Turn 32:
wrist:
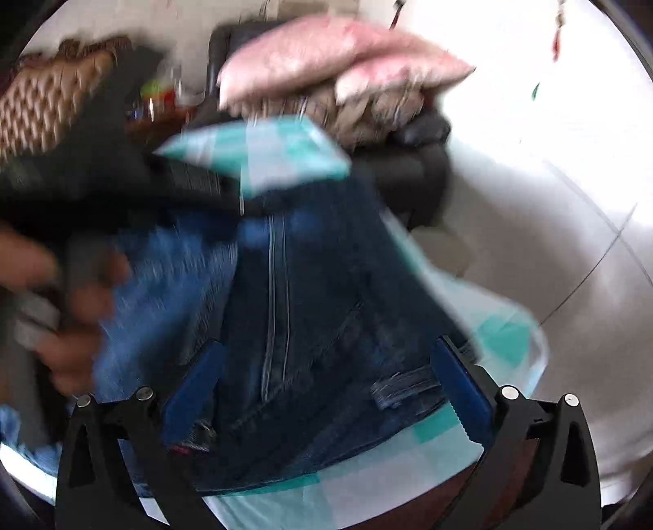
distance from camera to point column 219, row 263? approximately 156 mm
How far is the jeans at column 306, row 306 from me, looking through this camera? approximately 143 mm
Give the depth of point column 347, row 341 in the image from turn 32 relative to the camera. approximately 133 mm
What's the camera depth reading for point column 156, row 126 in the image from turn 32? approximately 747 mm
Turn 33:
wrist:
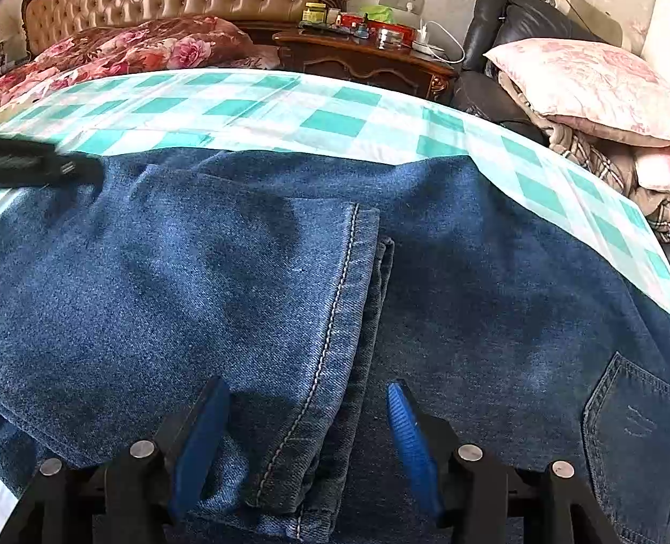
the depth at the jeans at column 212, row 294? approximately 134 mm
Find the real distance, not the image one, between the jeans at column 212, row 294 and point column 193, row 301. approximately 9 mm
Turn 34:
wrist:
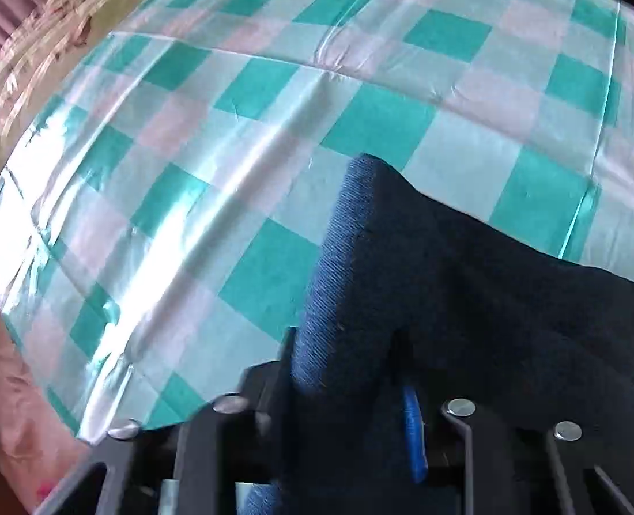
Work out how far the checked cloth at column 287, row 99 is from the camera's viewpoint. approximately 238 mm
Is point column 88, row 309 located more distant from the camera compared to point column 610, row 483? yes
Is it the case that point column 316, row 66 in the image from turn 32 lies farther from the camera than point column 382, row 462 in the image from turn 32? yes
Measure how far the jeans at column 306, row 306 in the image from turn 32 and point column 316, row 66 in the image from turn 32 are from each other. approximately 673 mm
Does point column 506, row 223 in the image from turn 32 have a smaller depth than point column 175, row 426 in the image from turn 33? no
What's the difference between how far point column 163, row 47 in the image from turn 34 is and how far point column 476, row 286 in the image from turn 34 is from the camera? approximately 171 mm
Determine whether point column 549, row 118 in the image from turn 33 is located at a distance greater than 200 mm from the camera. yes
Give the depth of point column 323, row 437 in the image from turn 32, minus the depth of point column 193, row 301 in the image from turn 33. -30 mm
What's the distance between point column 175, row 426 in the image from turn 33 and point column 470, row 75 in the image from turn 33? approximately 1109 mm
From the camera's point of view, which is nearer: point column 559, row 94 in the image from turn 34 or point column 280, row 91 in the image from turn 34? point column 559, row 94 in the image from turn 34
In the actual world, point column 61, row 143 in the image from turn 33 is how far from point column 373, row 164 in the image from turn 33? approximately 373 mm
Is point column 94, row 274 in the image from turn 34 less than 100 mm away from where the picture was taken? no
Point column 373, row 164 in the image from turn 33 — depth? approximately 232 mm
